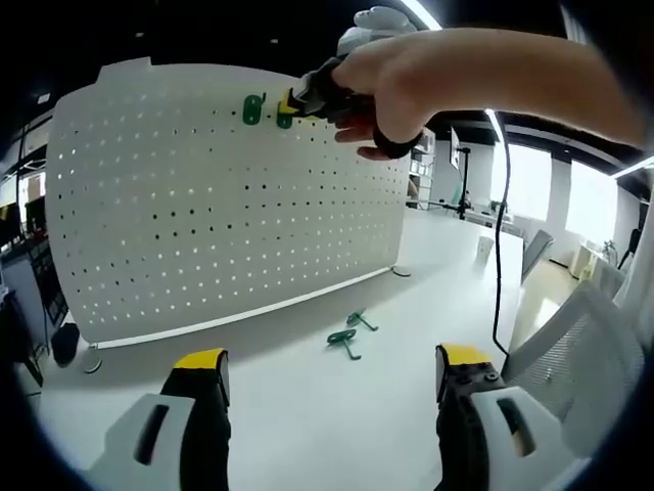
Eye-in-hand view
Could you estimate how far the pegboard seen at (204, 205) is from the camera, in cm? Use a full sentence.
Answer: In camera coordinates, the pegboard seen at (204, 205) has a depth of 24.1 centimetres.
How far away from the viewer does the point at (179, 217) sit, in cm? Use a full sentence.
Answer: The distance from the camera to the point at (179, 217) is 22.3 centimetres.
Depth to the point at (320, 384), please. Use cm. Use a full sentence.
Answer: From the viewpoint of this photo, the point at (320, 384) is 22.1 centimetres away.
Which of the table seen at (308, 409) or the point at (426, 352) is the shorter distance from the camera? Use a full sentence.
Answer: In this photo, of the table seen at (308, 409) and the point at (426, 352), the one closer to the camera is the table seen at (308, 409).
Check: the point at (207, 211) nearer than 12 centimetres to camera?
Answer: no
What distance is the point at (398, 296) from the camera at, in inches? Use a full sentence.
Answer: From where the picture was taken, the point at (398, 296) is about 17.0 inches away.
